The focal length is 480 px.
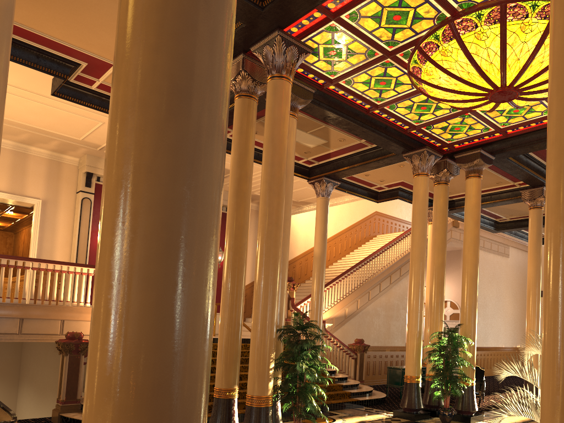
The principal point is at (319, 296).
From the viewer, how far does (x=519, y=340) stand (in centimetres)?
2441

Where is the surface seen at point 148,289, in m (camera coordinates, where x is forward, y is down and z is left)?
(1.29, -0.02, 0.46)

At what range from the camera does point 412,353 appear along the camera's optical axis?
1038 centimetres

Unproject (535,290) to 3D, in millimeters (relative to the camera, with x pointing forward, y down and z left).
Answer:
(12805, -168, -5772)

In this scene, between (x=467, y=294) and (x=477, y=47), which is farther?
(x=467, y=294)

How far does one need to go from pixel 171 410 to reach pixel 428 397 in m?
10.2

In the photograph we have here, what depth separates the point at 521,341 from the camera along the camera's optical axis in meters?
24.6

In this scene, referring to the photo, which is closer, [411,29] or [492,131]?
[411,29]

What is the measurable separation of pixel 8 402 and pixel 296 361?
48.0 ft

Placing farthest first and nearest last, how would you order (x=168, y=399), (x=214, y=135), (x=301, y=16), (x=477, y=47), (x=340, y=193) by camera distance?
(x=340, y=193) > (x=477, y=47) > (x=301, y=16) > (x=214, y=135) > (x=168, y=399)

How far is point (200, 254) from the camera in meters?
1.38

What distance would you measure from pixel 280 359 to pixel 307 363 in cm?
55

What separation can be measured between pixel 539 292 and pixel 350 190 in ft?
19.8

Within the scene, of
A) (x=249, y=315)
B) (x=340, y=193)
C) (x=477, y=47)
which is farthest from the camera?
(x=249, y=315)

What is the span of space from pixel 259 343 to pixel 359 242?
51.5ft

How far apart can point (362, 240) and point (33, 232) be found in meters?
13.2

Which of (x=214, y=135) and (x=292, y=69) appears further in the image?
(x=292, y=69)

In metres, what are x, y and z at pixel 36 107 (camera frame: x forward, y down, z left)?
(10.26, -4.05, 6.13)

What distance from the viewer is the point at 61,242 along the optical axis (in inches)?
517

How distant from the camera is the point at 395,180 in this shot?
45.4 ft

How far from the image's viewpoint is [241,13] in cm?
622

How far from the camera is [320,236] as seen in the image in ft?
42.2

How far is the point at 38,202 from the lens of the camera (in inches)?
500
